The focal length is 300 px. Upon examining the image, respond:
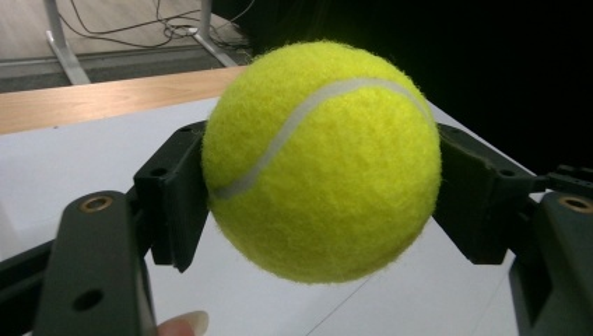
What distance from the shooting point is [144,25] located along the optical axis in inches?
79.64

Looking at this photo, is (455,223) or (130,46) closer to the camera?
(455,223)

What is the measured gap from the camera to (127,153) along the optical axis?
306mm

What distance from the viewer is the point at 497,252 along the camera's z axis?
8.2cm

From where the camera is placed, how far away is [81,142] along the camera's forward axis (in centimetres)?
29.9

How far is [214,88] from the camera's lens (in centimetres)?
47.3

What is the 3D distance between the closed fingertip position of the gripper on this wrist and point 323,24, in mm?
1666

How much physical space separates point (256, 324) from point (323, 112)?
20.7 centimetres

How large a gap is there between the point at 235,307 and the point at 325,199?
0.196 meters

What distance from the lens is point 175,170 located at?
77 millimetres

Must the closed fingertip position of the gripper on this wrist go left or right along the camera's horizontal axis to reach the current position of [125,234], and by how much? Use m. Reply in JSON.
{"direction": "left", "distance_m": 0.040}

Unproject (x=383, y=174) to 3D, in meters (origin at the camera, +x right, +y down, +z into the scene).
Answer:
(0.020, 0.001, 0.069)

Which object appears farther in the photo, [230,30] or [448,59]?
[230,30]

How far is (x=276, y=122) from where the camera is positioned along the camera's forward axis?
70mm

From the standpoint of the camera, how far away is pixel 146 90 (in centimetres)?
42.2

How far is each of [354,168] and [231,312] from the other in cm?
20.1

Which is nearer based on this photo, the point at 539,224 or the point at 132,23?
the point at 539,224

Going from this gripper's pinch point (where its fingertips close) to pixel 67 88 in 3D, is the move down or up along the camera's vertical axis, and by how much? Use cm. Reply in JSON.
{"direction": "up", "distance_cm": 9.5}

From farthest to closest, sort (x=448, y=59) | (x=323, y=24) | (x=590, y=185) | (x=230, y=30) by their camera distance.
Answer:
1. (x=230, y=30)
2. (x=323, y=24)
3. (x=448, y=59)
4. (x=590, y=185)

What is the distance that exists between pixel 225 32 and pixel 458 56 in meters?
1.762

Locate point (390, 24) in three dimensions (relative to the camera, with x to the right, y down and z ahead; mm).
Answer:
(410, -625, 1314)

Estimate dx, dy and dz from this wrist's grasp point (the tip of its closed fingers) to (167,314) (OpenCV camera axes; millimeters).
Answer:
(-95, 107, 103)

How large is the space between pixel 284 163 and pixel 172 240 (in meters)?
0.037

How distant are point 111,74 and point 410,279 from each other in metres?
1.739

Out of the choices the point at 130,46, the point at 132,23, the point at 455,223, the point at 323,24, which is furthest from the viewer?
the point at 132,23

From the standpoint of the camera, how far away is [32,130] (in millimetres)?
293

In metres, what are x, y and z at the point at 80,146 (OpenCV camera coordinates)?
(-0.212, -0.022, 0.295)
